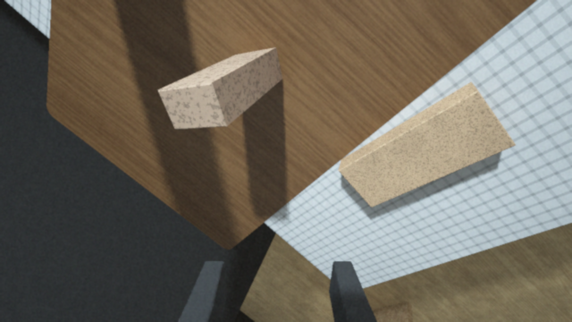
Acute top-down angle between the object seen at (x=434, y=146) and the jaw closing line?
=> 47°
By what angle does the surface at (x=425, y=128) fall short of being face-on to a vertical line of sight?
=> 1°
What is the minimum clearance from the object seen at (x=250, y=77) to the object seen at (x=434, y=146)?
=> 0.091 m
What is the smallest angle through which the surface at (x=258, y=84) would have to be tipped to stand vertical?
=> 0°
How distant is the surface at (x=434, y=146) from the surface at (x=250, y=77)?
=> 0.142 m
